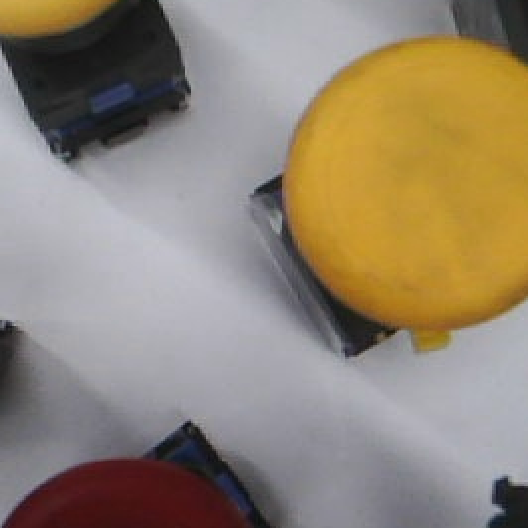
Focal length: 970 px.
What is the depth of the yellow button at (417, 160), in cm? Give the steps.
True size ≈ 3.7 cm
Edge pixels: (349, 66), (519, 300)
Size in pixels = √((519 - 349)² + (300 - 66)²) = 289 px
Distance = focal length × true size / size in pixels = 970 × 3.7 / 289 = 12.4 cm
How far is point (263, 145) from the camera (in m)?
0.201
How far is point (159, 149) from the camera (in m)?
0.202
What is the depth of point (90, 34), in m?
0.152
